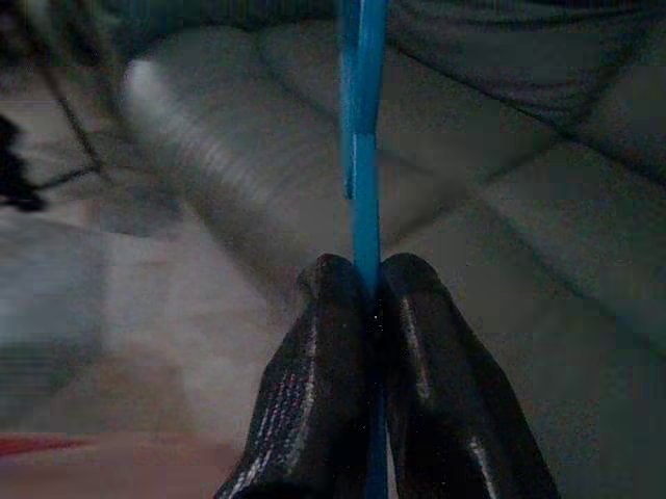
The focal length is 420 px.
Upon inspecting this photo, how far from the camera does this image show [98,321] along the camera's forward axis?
2.661ft

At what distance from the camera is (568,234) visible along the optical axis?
44.5 cm

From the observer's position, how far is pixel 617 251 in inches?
16.92

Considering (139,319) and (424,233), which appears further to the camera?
(139,319)

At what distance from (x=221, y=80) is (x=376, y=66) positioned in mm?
572

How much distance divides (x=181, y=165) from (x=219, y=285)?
0.374 meters

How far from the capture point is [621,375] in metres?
0.332

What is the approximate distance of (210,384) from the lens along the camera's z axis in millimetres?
738

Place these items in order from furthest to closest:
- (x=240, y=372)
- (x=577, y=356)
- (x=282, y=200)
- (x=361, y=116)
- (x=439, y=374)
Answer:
(x=240, y=372) → (x=282, y=200) → (x=577, y=356) → (x=361, y=116) → (x=439, y=374)

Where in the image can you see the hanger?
(362,125)

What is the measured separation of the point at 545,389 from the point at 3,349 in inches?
36.08

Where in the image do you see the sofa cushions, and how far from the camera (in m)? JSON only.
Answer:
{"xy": [520, 239], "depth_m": 0.439}

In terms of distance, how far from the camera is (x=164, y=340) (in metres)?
0.789

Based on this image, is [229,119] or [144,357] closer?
[229,119]

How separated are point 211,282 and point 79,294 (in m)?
0.262

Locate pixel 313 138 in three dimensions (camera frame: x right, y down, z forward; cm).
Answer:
(-2.4, -12.8, 50.9)

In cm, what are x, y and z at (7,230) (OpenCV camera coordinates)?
(-71.6, -3.1, 92.4)

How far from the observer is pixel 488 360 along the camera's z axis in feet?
0.213

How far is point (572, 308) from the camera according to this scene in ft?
1.248
